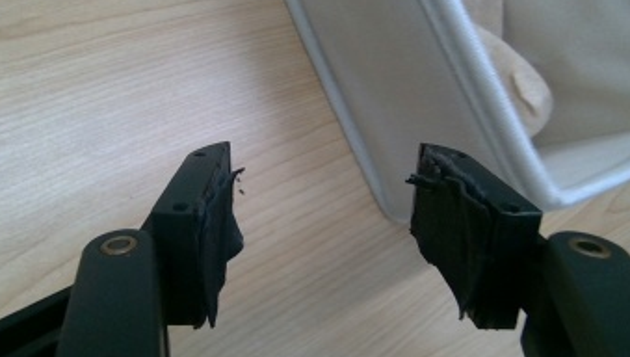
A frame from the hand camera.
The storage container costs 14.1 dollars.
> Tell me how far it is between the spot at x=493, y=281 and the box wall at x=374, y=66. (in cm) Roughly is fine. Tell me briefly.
Somewhere around 12 centimetres.
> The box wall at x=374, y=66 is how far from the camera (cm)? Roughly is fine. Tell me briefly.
Around 18 centimetres.
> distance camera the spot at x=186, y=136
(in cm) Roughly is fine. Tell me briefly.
The spot at x=186, y=136 sits about 19 centimetres away.
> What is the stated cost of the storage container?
The storage container costs 14.1 dollars.
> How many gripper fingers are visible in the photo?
Two gripper fingers are visible.
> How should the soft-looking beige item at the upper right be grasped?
Gently, with a light grip.
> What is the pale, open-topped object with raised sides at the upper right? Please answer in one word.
Bin
